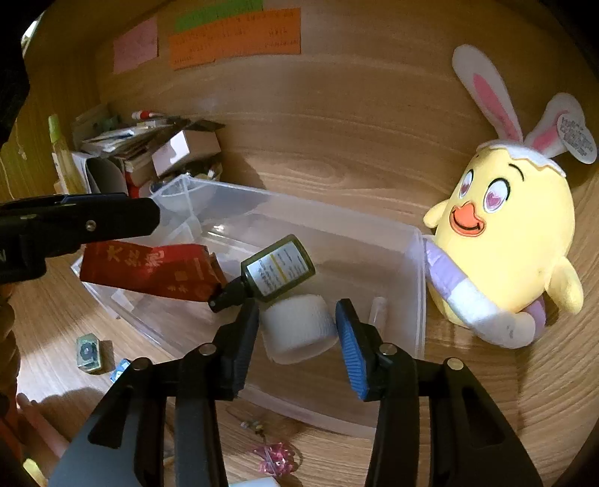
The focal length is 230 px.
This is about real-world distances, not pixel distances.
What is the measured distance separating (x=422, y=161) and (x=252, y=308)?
247 millimetres

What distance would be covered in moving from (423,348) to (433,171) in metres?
0.22

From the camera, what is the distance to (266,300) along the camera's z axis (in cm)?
17.8

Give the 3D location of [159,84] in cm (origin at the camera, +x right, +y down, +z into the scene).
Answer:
(-22.4, -27.0, 25.9)

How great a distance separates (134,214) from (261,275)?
4.36 inches

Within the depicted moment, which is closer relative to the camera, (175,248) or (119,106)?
(175,248)

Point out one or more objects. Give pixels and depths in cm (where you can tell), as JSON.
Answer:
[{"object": "red box", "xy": [150, 270], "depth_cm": 16.4}, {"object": "clear plastic bin", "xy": [419, 300]}, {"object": "white roll", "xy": [300, 330], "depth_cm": 10.4}, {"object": "small clear vial", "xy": [376, 309]}, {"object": "pink ribbon", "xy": [275, 455]}, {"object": "black cap", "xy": [230, 295], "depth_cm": 18.7}]

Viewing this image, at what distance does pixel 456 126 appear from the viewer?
185 mm

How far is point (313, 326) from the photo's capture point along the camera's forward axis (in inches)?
4.18

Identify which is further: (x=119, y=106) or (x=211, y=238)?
(x=119, y=106)

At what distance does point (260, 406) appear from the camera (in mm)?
140

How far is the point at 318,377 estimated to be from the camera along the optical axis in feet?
0.52

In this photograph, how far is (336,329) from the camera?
0.365 feet

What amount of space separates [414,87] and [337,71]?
0.09 meters

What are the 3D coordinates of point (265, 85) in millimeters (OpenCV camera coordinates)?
(-36, -201, 233)

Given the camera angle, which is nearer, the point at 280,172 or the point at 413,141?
the point at 413,141

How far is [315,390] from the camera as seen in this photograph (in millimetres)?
149

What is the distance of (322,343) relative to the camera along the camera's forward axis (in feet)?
0.35
